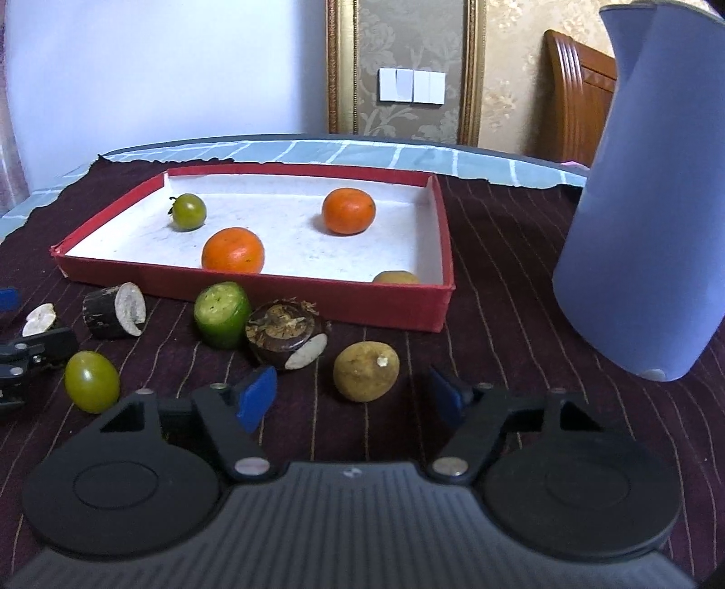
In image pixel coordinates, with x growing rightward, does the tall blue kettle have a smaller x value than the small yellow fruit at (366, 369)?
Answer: No
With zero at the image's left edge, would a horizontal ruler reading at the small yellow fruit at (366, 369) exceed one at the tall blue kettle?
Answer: No
